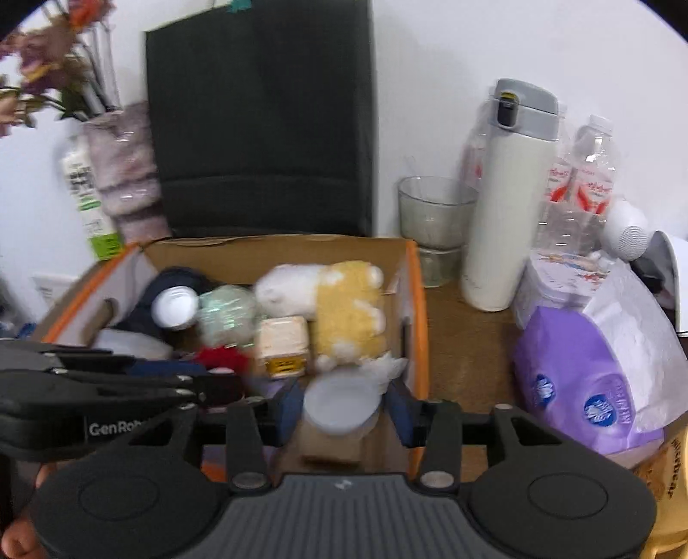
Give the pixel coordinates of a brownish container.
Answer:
[331, 449]

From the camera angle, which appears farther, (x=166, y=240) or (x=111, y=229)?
(x=111, y=229)

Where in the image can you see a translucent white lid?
(341,408)

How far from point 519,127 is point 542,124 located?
0.069ft

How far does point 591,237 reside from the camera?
30.7cm

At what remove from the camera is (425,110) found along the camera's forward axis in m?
0.309

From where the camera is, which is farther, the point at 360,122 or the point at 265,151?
the point at 265,151

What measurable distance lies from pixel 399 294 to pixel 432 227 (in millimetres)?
73

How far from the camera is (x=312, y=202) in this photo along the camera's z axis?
298 mm

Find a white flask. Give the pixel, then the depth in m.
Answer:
(508, 193), 0.235 m

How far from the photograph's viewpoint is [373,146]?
30.4 centimetres

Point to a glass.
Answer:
(434,211)

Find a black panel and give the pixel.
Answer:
(257, 120)

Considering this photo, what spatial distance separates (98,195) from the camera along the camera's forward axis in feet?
1.166

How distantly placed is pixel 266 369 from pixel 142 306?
0.158 metres

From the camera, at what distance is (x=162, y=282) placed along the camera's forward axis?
301mm

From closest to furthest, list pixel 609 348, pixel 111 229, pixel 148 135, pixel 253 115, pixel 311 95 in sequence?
1. pixel 609 348
2. pixel 311 95
3. pixel 253 115
4. pixel 148 135
5. pixel 111 229

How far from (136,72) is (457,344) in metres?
0.490

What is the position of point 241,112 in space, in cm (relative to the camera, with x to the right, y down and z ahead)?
(-10.1, -18.7, 25.1)

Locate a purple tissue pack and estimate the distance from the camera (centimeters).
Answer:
[572, 374], 17.8 centimeters

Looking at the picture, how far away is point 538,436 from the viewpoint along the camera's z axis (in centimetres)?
7.0

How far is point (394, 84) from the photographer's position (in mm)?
294

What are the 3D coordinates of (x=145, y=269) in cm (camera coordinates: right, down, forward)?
(-24.4, -4.8, 33.1)
